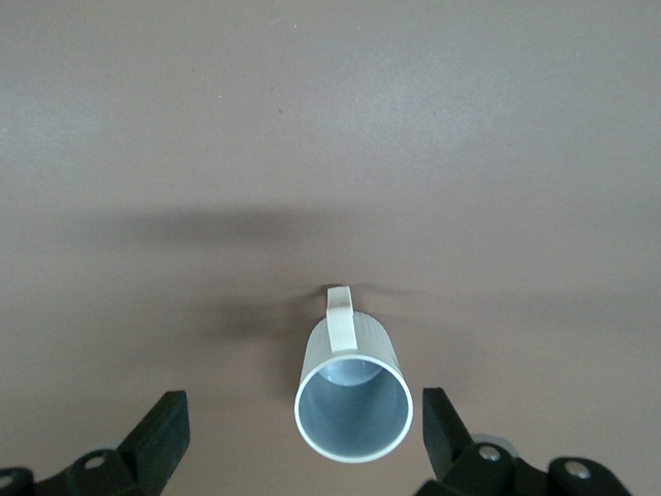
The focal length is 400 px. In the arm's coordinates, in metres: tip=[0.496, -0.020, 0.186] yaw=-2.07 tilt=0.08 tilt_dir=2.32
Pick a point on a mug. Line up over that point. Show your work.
Mug: pixel (352, 398)
Going straight down, the gripper lands at: (323, 276)
Gap right in the picture ≈ 0.024 m
Gap up in the picture ≈ -0.107 m
Picture right, in the arm's axes = (cos(yaw), sin(yaw)) = (cos(-2.07), sin(-2.07)) = (-0.479, -0.878)
Picture up, in the arm's axes = (-sin(yaw), cos(yaw)) = (0.878, -0.479)
Move = gap right × picture right + gap up × picture up = 0.024 × (-0.479, -0.878) + (-0.107) × (0.878, -0.479) = (-0.105, 0.030) m
Goal = tip + move = (0.496, -0.020) + (-0.105, 0.030) = (0.391, 0.010) m
Length of the move = √((-0.105)² + 0.030²) = 0.109 m
Lined up before the move (within 0.02 m)? 0.109 ≥ 0.02, so no
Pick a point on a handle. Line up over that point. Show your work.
Handle: pixel (341, 315)
Going straight down, the gripper lands at: (323, 276)
Gap right in the picture ≈ 0.014 m
Gap up in the picture ≈ -0.013 m
Picture right, in the arm's axes = (cos(yaw), sin(yaw)) = (cos(-2.07), sin(-2.07)) = (-0.479, -0.878)
Picture up, in the arm's axes = (-sin(yaw), cos(yaw)) = (0.878, -0.479)
Move = gap right × picture right + gap up × picture up = 0.014 × (-0.479, -0.878) + (-0.013) × (0.878, -0.479) = (-0.018, -0.006) m
Goal = tip + move = (0.496, -0.020) + (-0.018, -0.006) = (0.478, -0.026) m
Length of the move = √((-0.018)² + (-0.006)²) = 0.019 m
Lined up before the move (within 0.02 m)? 0.019 < 0.02, so yes
